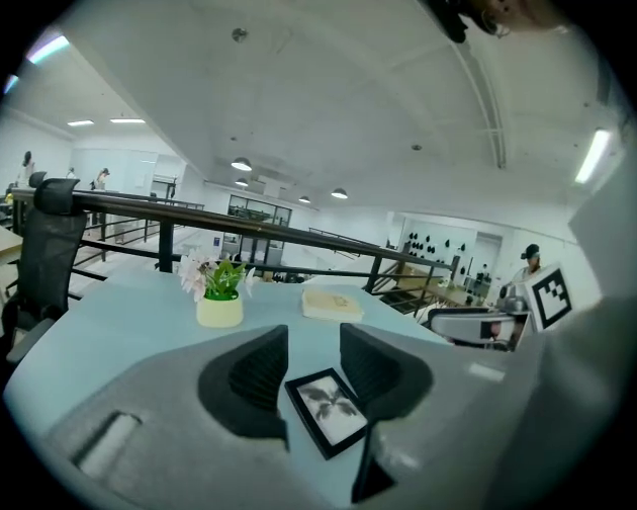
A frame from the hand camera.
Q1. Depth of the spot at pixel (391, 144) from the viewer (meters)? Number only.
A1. 2.70

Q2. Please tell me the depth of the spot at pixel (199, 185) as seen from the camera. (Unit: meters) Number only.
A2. 4.19

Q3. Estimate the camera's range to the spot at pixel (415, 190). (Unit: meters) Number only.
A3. 3.32

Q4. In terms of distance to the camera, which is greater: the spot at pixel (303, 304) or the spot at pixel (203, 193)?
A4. spot at pixel (203, 193)

